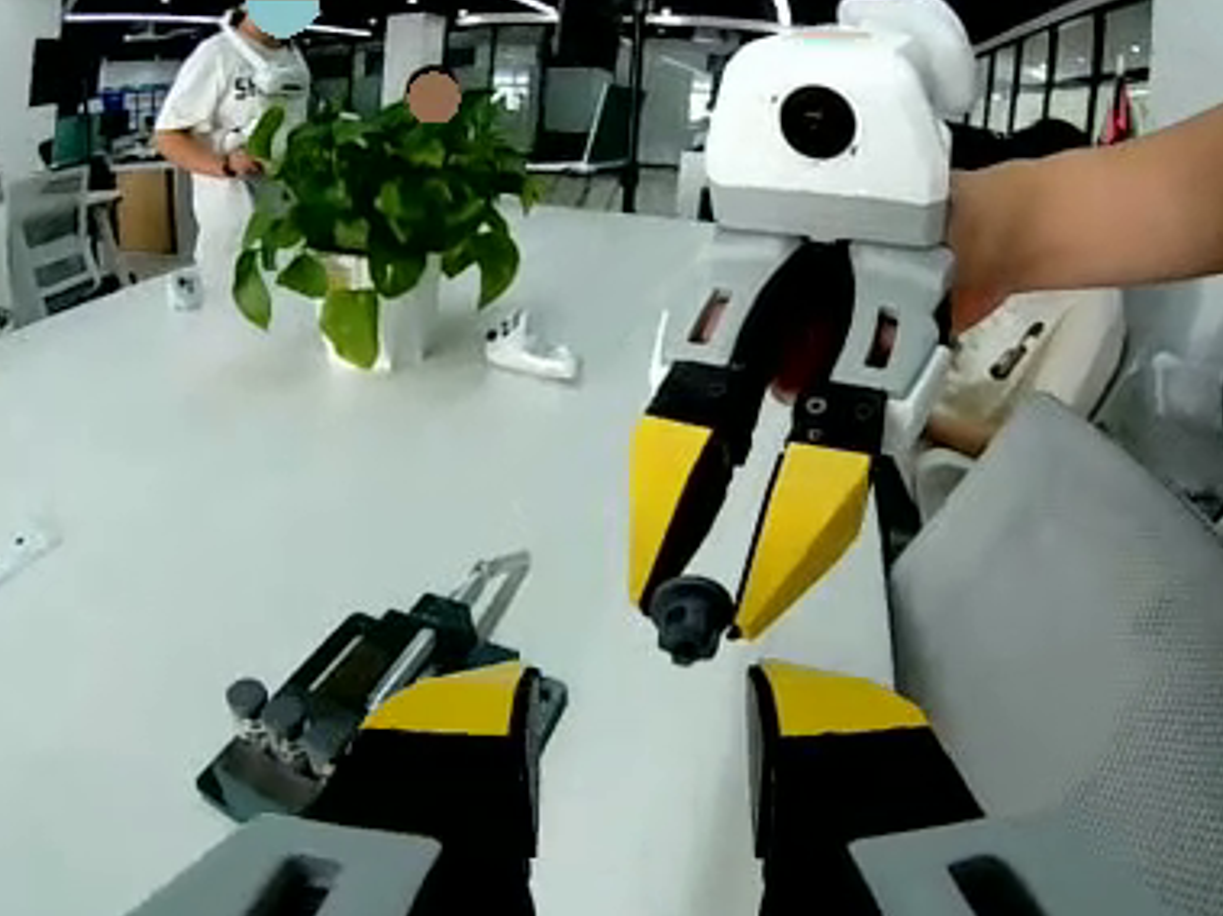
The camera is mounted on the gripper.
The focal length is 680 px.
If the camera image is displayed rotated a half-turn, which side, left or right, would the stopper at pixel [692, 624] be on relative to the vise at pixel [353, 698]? left
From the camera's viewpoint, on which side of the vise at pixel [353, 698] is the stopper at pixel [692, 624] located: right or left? right
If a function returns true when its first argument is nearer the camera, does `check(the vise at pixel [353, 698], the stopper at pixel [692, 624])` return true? no
